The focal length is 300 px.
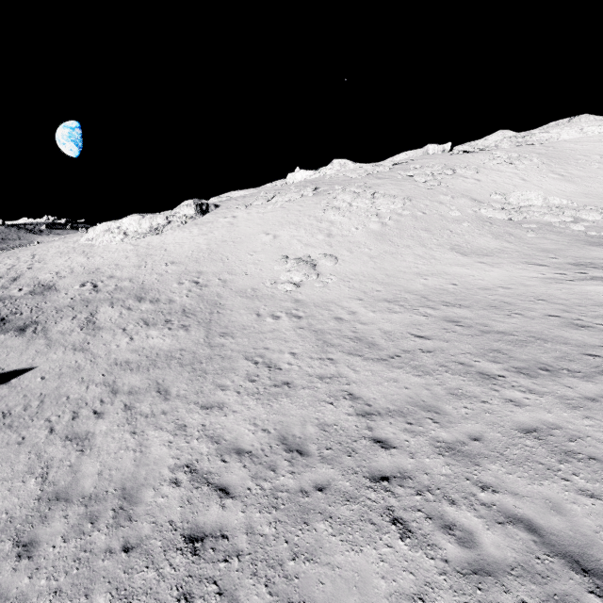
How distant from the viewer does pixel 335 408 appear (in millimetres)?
9328

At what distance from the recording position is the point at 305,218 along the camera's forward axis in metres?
28.3

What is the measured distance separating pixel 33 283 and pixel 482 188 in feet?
132

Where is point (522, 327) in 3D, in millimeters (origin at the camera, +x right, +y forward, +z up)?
(8960, 12227, -1051)

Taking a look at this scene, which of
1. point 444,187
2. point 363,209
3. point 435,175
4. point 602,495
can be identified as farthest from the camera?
point 435,175

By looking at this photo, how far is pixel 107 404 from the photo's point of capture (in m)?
10.6

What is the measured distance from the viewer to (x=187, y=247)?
27469 millimetres

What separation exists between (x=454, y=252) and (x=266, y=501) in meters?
19.2

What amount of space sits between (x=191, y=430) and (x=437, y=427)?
710cm

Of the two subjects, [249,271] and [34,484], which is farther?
[249,271]

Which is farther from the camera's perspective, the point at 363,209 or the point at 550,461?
the point at 363,209

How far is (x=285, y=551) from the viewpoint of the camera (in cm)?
579

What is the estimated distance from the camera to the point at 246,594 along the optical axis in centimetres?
523

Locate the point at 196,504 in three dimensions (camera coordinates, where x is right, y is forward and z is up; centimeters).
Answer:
(-241, 692, -466)

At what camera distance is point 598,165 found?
1310 inches

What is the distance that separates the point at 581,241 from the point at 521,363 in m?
16.0

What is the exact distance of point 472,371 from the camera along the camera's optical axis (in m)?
10.1

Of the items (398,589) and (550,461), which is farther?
(550,461)

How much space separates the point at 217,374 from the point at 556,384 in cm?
1126

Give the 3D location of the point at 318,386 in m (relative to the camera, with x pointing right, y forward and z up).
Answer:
(0.60, 10.37, -2.93)

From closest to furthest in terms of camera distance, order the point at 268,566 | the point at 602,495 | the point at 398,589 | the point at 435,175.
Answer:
the point at 398,589 < the point at 268,566 < the point at 602,495 < the point at 435,175

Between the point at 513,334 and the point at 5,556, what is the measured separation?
52.7 feet

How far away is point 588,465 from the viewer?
21.8 ft
